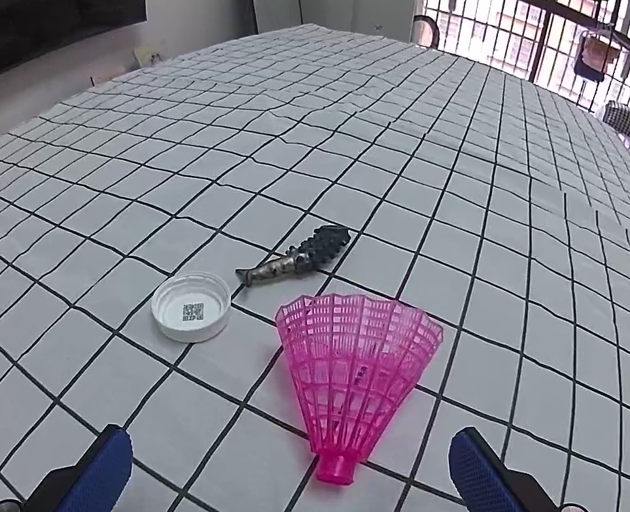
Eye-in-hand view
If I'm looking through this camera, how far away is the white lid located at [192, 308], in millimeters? 197
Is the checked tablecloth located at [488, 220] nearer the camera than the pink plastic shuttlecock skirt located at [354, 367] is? no
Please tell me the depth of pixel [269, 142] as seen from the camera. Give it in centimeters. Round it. 35
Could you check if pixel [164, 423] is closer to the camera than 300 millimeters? yes
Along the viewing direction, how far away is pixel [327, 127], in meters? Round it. 0.39
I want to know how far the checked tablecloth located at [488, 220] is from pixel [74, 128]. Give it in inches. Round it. 17
